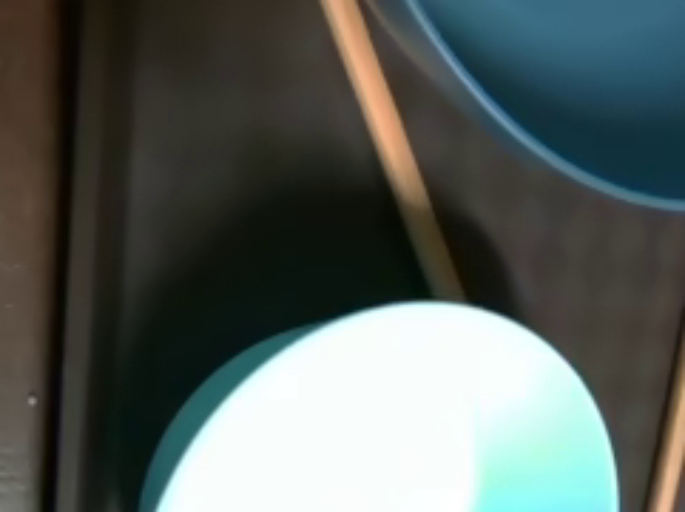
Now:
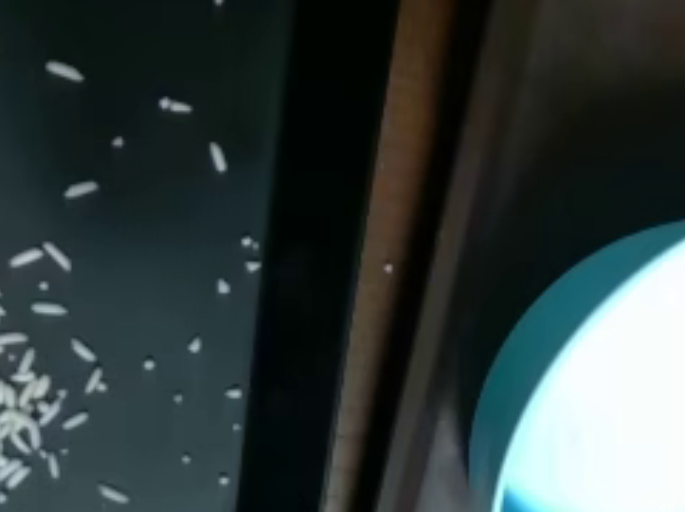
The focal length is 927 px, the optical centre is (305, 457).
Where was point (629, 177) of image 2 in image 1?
[248, 292]
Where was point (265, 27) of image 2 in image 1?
out of view
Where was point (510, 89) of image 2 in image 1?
[119, 226]
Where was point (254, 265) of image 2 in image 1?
out of view
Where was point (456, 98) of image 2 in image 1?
[69, 238]
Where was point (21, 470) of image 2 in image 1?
out of view
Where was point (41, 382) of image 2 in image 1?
out of view
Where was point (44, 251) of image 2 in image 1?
out of view
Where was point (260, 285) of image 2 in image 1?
out of view
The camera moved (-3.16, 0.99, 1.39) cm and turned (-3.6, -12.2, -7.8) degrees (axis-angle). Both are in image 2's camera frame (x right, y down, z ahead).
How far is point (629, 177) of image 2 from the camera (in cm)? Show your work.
Match in image 1: (248, 292)
Lens distortion: small
Corrected for the turn = (248, 292) rotated by (3.6, 12.2, 7.8) degrees = (474, 236)
Shift in x = 474 - 629 = -155 px
Pixels from centre = 474 - 305 = 169 px
Depth = (focal length × move right - pixels from centre × move ahead) / shift = (927 × (-3.16) - 169 × 1.39) / (-155) = (-2929.32 - 234.91) / (-155) = -3164.23 / (-155) = 20.4 cm
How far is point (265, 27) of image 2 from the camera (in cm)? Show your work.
Match in image 1: out of view, so can't triangulate
Depth by eye ≈ 17.8 cm
